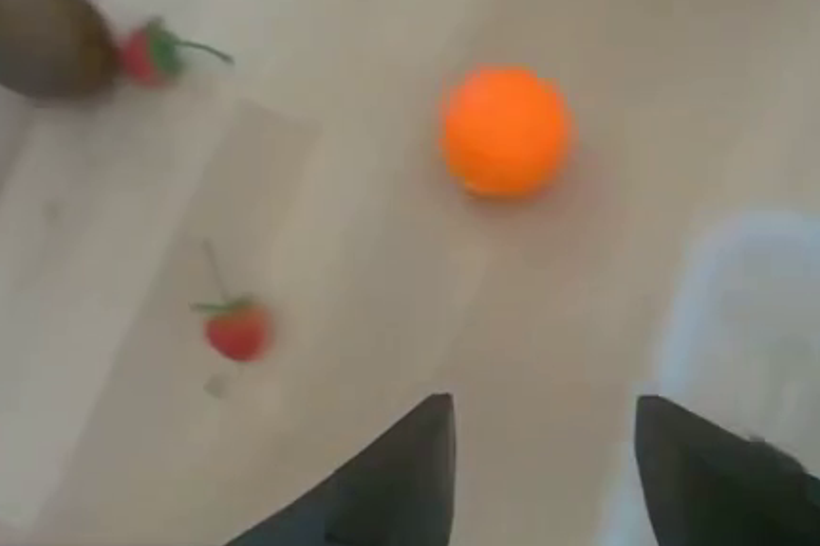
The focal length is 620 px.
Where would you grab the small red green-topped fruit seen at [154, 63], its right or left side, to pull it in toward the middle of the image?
right
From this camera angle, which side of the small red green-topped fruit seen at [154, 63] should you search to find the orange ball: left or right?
right
